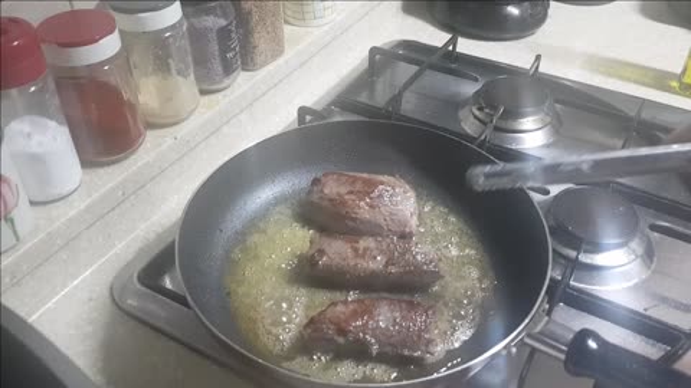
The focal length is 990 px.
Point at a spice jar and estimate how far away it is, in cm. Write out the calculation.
Location: (92, 84)
Edges: (69, 10), (117, 160)
Apparent span = sqrt((117 - 69)^2 + (160 - 10)^2) = 157 px
Physical span: about 11.6 cm
Distance from the camera = focal length * physical span / apparent span = 990 * 11.6 / 157 = 73.1 cm
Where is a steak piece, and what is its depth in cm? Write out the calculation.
Location: (376, 329)
Edges: (304, 326), (436, 332)
Apparent span = sqrt((436 - 304)^2 + (332 - 326)^2) = 132 px
Physical span: about 8.8 cm
Distance from the camera = focal length * physical span / apparent span = 990 * 8.8 / 132 = 66.0 cm
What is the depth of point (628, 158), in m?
0.647
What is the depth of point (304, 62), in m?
0.937
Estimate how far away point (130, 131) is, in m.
0.761
